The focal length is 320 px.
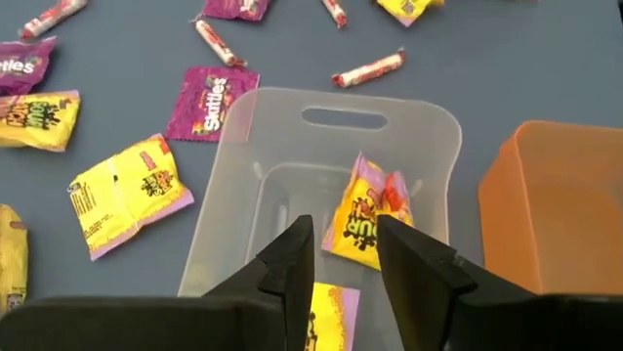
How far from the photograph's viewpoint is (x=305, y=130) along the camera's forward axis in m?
0.225

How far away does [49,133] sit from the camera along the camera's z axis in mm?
259

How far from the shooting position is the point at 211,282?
0.590 feet

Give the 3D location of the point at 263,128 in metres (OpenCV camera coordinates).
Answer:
(-0.033, -0.032, 0.220)

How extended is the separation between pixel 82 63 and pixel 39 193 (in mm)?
140

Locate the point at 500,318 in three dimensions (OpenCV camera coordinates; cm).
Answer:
(2.8, 2.1, 4.5)

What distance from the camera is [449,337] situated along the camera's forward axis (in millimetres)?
59

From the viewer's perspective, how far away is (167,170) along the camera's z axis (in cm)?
25.2

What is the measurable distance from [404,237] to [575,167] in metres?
0.228

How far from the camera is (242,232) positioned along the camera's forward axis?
23.3 cm

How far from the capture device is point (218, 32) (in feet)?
1.091

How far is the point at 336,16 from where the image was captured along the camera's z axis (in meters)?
0.331

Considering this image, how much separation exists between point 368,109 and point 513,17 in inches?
10.47

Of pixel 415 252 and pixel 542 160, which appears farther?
pixel 542 160

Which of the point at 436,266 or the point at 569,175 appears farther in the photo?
the point at 569,175

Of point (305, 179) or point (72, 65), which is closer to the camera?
point (305, 179)

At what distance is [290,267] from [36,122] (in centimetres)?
29.8
